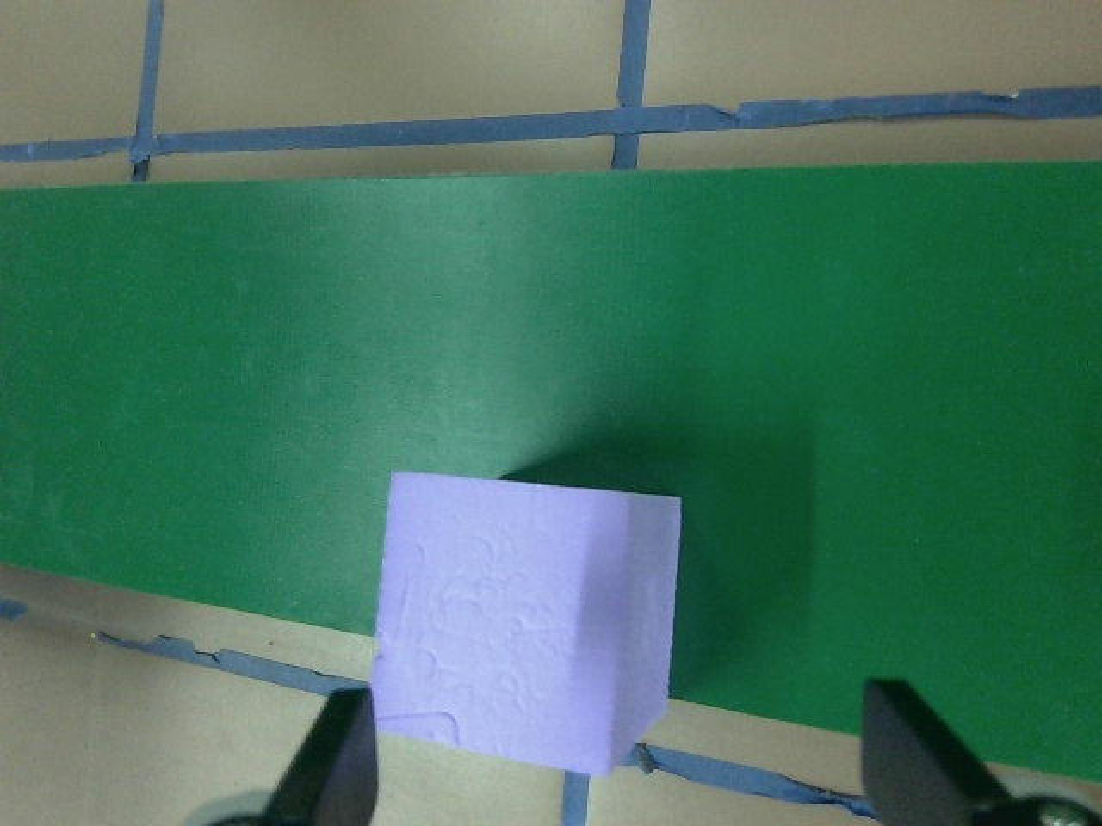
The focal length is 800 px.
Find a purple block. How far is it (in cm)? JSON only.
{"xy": [526, 639], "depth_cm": 17.6}
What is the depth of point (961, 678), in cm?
19.8
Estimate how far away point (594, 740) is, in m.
0.168
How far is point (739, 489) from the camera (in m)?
0.219
